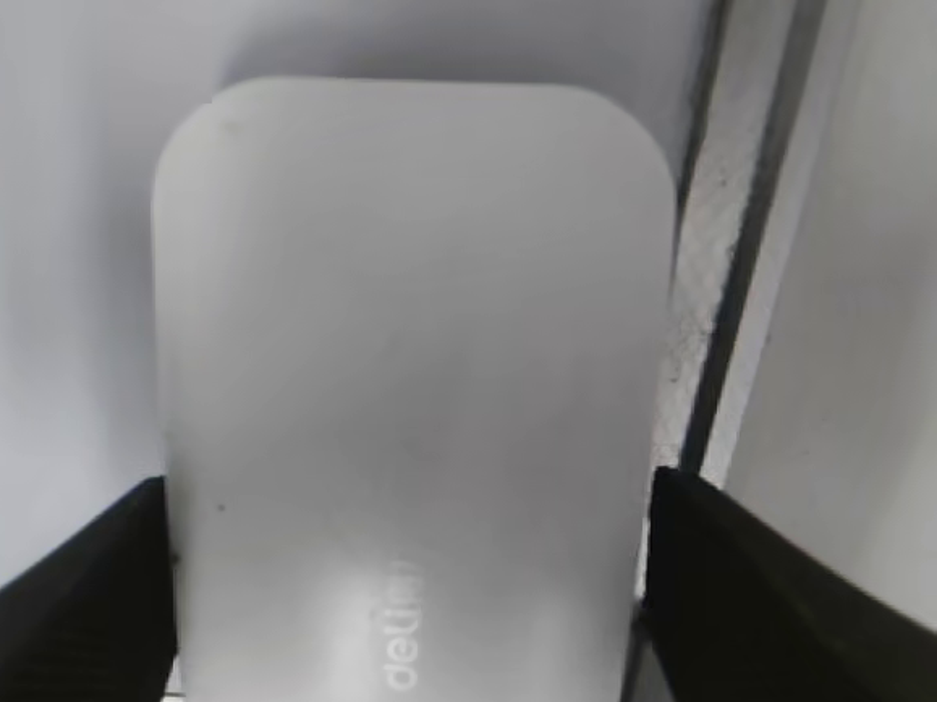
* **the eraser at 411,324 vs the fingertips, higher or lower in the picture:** higher
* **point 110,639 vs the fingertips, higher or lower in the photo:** lower
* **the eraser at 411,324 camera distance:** 9.7 centimetres
